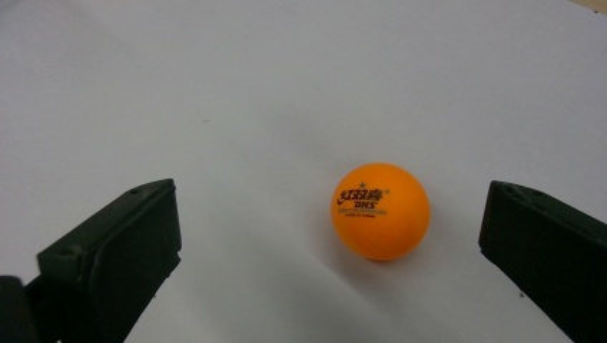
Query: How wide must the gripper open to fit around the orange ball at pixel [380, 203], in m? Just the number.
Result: 0.037
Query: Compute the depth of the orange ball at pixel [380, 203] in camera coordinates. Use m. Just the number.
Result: 0.111
